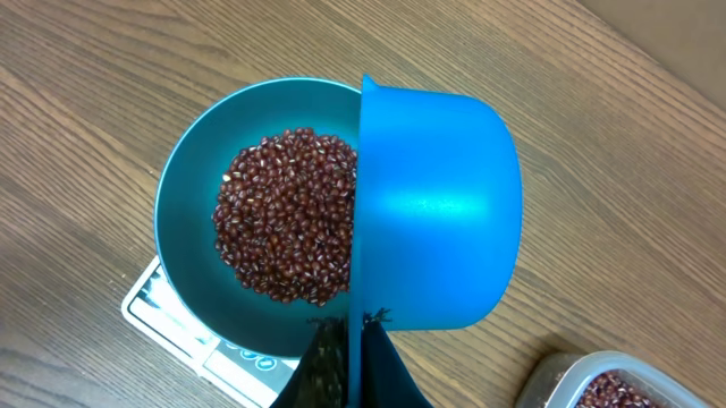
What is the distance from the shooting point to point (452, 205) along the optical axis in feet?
0.325

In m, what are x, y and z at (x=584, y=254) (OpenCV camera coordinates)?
(0.208, 0.048, 0.338)

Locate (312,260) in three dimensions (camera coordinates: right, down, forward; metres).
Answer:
(-0.033, 0.041, 0.259)

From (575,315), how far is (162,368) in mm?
358

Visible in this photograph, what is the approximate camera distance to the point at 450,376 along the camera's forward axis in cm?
31.6

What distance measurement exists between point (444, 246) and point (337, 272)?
171 mm

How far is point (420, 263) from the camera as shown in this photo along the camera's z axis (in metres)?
0.099

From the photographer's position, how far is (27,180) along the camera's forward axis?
295 millimetres

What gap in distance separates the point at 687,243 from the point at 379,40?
351 mm

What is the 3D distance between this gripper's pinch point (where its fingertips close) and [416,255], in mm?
26

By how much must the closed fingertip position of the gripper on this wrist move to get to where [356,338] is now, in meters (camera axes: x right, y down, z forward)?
(0.000, -0.008, -0.021)

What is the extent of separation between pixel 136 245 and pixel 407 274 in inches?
11.03

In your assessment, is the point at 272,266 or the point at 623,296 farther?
the point at 623,296

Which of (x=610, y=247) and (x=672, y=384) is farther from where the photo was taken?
(x=610, y=247)

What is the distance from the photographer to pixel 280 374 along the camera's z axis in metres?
0.285

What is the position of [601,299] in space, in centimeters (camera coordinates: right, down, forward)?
(22.2, 9.0, 33.5)

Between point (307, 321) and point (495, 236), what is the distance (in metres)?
0.180

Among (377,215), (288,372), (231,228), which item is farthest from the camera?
(288,372)

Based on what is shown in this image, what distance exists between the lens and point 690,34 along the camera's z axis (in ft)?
1.077

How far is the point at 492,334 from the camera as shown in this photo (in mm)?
323

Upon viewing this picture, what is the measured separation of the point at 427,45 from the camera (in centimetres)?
34.0

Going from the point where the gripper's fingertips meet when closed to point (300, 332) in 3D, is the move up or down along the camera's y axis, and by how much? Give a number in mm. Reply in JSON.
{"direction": "down", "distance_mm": 49}

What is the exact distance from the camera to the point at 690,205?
353 mm

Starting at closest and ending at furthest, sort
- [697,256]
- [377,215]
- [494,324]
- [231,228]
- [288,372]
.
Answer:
[377,215] < [231,228] < [288,372] < [494,324] < [697,256]

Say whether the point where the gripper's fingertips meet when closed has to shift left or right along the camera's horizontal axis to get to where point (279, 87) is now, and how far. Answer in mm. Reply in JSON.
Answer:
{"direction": "left", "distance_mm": 49}

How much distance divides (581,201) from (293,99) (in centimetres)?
27.8
